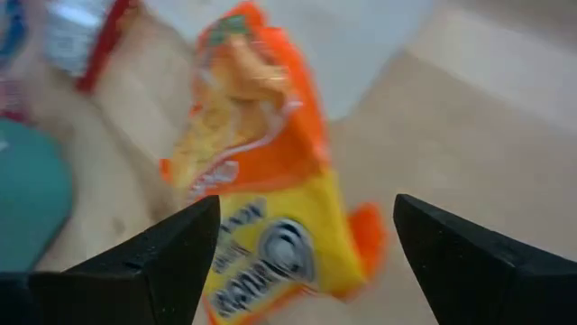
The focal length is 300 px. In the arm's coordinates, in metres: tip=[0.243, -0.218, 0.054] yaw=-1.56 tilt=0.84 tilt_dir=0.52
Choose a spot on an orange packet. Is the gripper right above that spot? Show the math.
Orange packet: pixel (261, 181)
Going straight down, the gripper lands at: (315, 210)
Offset right in the image ≈ -0.018 m
Offset up in the image ≈ 0.011 m
Image right, in the arm's axes = (cos(yaw), sin(yaw)) = (cos(-1.56), sin(-1.56)) = (0.011, -1.000)
Image up, in the arm's axes = (-sin(yaw), cos(yaw)) = (1.000, 0.011)
Move = offset right · image right + offset up · image up = -0.018 · (0.011, -1.000) + 0.011 · (1.000, 0.011) = (0.011, 0.018) m
New position = tip + move = (0.243, -0.218) + (0.011, 0.018) = (0.254, -0.200) m
Distance to move = √(0.011² + 0.018²) = 0.021 m
Lined up (within 0.02 m)? 0.021 ≥ 0.02, so no
